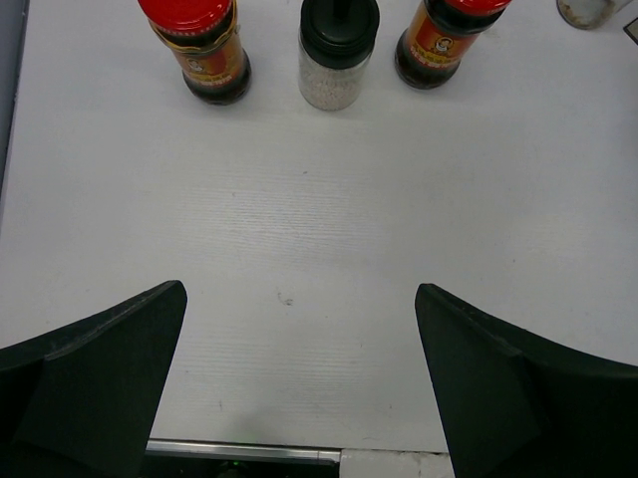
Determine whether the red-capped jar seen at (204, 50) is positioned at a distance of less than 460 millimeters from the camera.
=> yep
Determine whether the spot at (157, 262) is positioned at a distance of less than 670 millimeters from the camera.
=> yep
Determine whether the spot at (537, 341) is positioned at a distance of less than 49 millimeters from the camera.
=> nope
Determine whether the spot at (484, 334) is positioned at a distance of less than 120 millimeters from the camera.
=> yep
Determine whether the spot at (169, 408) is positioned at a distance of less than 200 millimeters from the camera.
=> nope
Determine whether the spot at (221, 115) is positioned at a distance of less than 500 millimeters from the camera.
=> yep
